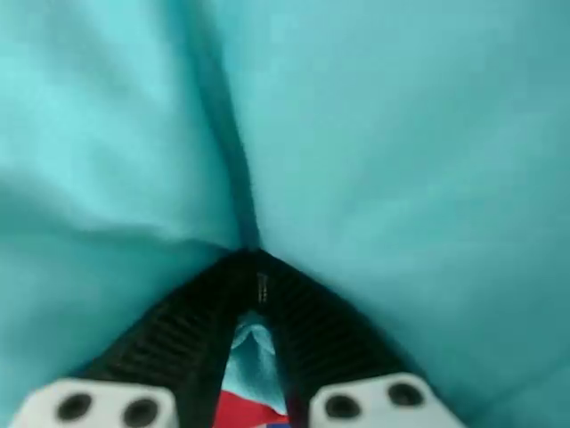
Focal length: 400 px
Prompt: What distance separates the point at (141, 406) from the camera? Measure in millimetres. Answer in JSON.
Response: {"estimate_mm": 75}

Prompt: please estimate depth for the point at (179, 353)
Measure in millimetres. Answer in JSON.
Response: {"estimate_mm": 89}

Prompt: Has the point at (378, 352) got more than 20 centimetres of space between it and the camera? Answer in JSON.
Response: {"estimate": false}

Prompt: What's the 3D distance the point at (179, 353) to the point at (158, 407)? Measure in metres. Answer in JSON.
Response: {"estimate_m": 0.015}

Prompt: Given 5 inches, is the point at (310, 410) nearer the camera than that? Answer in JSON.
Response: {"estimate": true}

